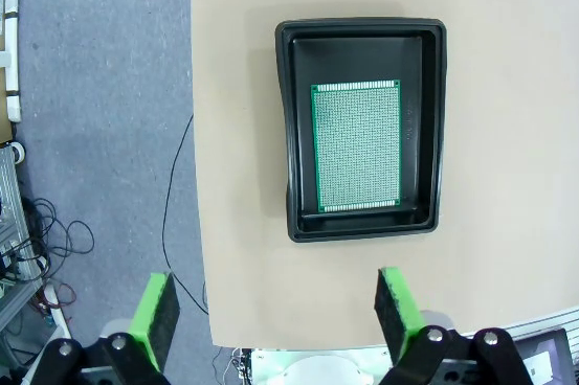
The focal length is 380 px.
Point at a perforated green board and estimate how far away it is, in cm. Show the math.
Location: (356, 114)
Opposite edges: (314, 148), (399, 143)
Apparent size = √((399 − 314)² + (148 − 143)²) = 85 px
Actual size ≈ 7.8 cm
Distance from the camera = focal length × actual size ÷ apparent size = 380 × 7.8 ÷ 85 = 34.9 cm
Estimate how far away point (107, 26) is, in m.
1.130
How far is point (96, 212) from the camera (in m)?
1.328
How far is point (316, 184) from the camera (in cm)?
34.4
